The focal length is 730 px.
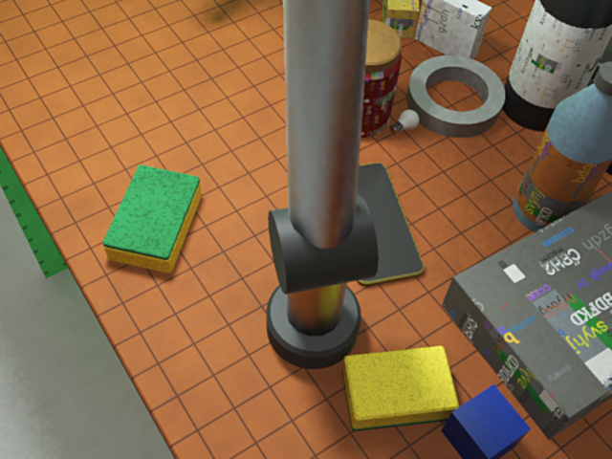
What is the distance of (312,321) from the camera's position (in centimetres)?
64.7

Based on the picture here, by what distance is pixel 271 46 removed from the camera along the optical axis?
0.94m

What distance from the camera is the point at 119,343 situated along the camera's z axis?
2.284 feet

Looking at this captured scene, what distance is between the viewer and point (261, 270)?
0.75 meters

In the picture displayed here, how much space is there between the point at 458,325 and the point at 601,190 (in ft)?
0.83

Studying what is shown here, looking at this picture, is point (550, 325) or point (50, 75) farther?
point (50, 75)

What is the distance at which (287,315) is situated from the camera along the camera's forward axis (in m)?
0.68

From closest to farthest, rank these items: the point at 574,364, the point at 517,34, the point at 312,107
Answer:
1. the point at 312,107
2. the point at 574,364
3. the point at 517,34

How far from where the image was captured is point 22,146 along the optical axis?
0.83 meters

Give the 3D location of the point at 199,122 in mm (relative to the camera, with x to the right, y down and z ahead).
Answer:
(-125, -125, 860)

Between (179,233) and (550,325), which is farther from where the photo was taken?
(179,233)

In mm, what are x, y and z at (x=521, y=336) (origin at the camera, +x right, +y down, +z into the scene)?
(194, 96, 656)

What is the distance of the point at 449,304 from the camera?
71.8cm

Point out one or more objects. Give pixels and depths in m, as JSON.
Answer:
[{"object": "sponge", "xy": [153, 218], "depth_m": 0.741}, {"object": "block", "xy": [485, 426], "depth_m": 0.616}]

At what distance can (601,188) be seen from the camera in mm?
830

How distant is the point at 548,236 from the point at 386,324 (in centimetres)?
18.1

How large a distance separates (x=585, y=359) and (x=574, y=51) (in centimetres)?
33.0

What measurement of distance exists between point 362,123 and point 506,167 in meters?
0.17
